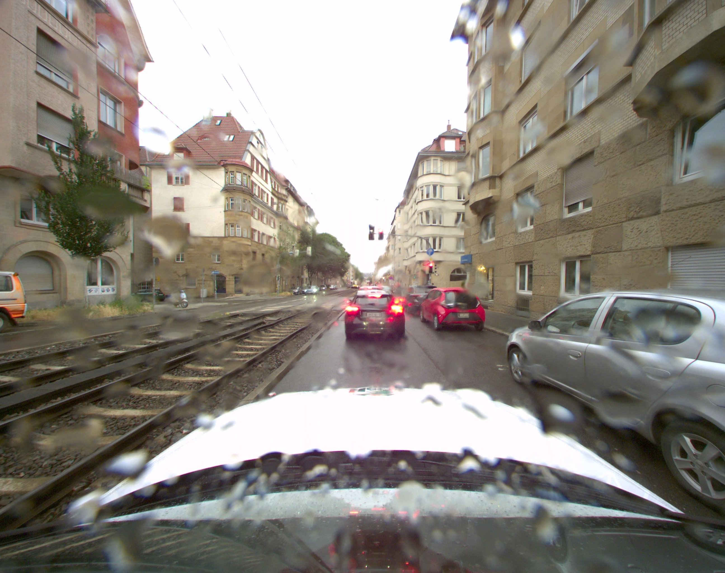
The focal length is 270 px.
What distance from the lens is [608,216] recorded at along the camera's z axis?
771 centimetres

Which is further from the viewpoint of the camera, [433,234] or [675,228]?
[433,234]

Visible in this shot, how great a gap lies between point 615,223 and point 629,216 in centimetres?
44

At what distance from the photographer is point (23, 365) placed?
5.35m

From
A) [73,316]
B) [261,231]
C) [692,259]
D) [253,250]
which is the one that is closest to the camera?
[692,259]

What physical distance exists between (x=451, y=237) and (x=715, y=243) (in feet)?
96.8

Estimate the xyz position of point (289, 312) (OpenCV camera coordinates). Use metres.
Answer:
(-4.64, 1.62, 16.04)

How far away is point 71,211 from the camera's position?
1126cm

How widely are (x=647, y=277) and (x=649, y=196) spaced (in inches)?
76.0

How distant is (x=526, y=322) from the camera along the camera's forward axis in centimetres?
382

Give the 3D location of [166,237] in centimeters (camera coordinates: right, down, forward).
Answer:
(-2563, -592, 3449)

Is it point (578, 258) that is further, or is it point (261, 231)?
point (261, 231)

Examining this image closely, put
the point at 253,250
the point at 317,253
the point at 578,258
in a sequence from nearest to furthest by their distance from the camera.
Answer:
the point at 578,258 < the point at 253,250 < the point at 317,253

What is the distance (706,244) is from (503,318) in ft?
20.9

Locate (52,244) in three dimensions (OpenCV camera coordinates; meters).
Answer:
(-16.15, -2.03, 13.92)

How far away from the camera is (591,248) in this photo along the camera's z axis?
27.2 ft

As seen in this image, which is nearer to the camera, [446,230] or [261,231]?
[446,230]

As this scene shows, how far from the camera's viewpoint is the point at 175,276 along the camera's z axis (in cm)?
3459

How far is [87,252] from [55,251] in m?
3.99

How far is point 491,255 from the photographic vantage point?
15143 mm

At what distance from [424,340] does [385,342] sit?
109 centimetres

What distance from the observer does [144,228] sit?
122 feet

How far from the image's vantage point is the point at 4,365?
5.12 meters
